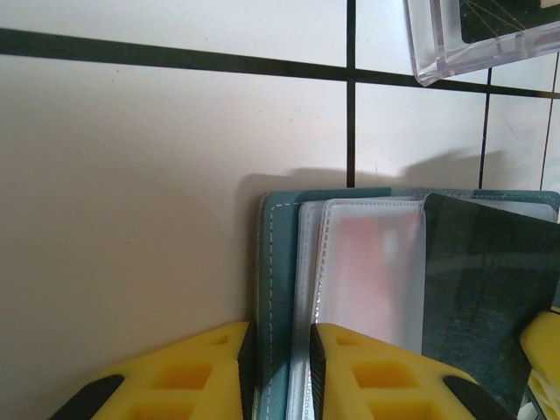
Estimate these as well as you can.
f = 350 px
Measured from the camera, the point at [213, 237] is 8.4 cm away.
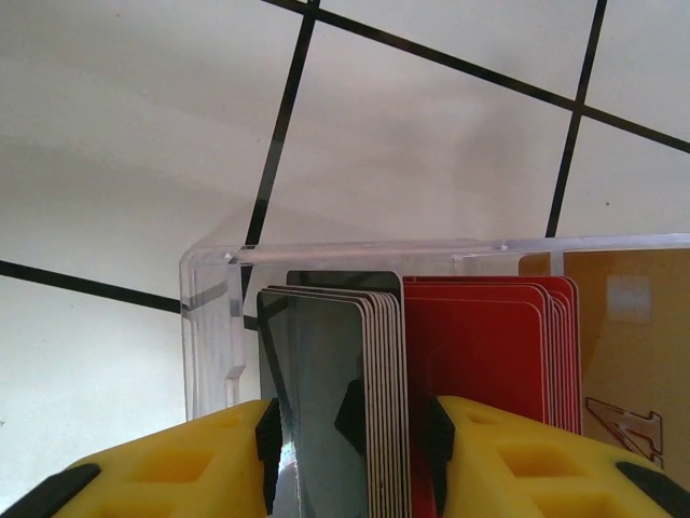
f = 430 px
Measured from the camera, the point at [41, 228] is 12.1 cm away.
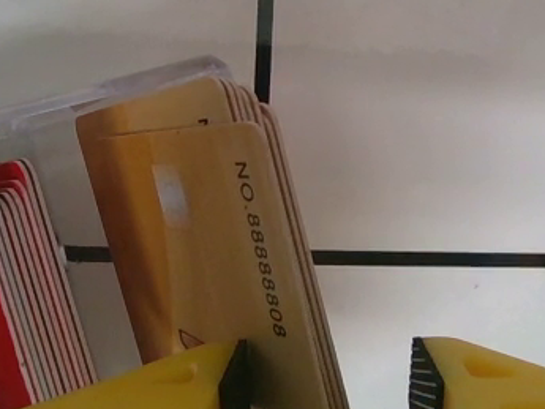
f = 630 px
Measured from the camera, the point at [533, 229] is 16.7 cm away.
